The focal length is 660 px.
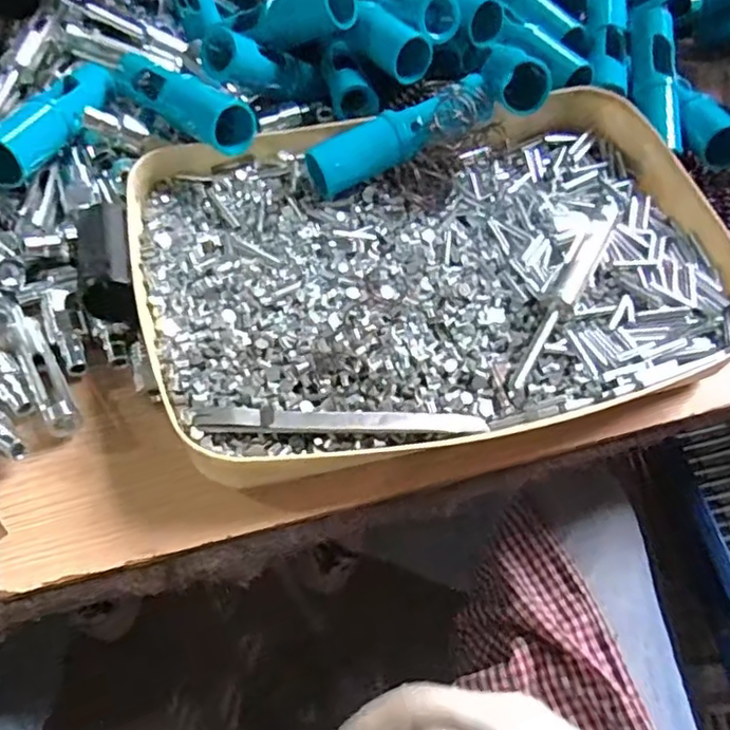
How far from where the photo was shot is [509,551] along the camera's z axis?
0.490 metres

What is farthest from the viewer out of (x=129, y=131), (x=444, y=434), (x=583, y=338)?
(x=129, y=131)

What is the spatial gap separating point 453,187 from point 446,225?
1.86 inches

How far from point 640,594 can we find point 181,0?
552 millimetres

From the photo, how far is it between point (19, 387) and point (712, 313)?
0.384 metres

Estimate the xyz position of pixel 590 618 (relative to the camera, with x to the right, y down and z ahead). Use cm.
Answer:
(15.7, 17.8, 44.7)

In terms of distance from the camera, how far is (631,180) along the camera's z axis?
0.431 meters

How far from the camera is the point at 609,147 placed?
0.454 m

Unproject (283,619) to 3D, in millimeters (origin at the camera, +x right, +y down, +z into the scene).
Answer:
(-111, 352, 887)

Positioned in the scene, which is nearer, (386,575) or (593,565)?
(593,565)

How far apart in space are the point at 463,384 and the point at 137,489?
177 mm

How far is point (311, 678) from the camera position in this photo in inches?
33.76

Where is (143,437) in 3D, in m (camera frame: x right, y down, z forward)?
(-0.119, 0.040, 0.353)

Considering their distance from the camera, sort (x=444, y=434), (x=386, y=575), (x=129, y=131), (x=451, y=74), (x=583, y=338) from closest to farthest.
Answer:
(x=444, y=434)
(x=583, y=338)
(x=129, y=131)
(x=451, y=74)
(x=386, y=575)

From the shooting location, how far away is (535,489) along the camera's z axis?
0.524 metres

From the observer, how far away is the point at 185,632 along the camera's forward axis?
2.831 feet

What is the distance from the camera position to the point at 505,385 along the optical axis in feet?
1.105

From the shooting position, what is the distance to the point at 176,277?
0.361 meters

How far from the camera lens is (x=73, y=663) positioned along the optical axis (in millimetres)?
796

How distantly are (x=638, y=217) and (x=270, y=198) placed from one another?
23.2 cm

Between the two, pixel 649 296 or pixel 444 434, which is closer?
pixel 444 434

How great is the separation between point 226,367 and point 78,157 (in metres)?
0.191

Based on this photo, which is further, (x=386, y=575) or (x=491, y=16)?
(x=386, y=575)
